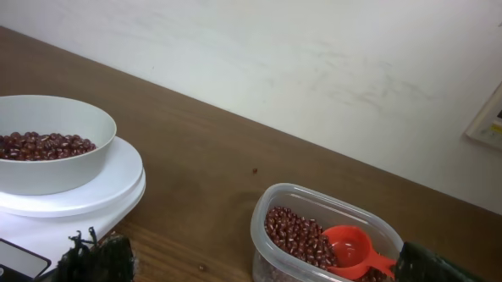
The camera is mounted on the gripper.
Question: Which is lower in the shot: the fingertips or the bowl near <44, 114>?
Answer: the fingertips

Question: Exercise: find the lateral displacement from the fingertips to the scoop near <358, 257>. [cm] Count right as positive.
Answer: 9.3

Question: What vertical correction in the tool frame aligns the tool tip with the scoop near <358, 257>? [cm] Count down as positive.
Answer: 14.8

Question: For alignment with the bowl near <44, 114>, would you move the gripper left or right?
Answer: left

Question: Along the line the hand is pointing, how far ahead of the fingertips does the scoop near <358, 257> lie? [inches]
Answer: 5.6

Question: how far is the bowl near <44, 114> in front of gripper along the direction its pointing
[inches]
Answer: 8.3

